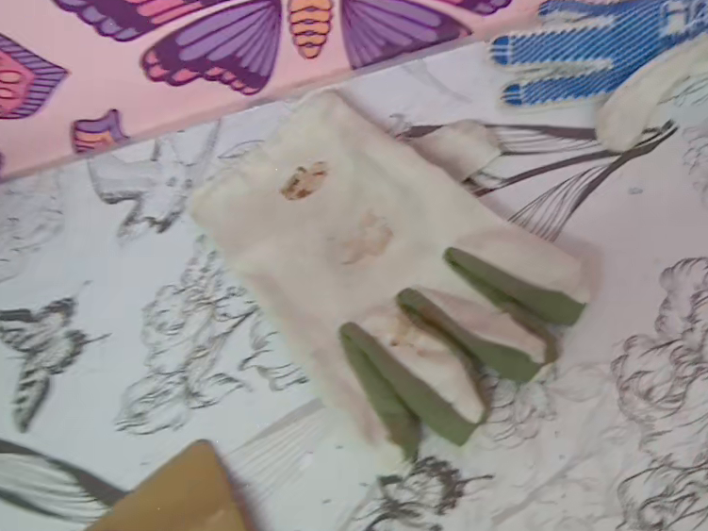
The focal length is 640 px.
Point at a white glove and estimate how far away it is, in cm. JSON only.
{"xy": [403, 288], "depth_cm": 36.8}
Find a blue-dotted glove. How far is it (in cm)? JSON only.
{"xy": [591, 44], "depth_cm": 42.8}
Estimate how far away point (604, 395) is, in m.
0.321
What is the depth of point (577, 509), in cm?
29.6
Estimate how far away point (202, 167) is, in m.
0.469
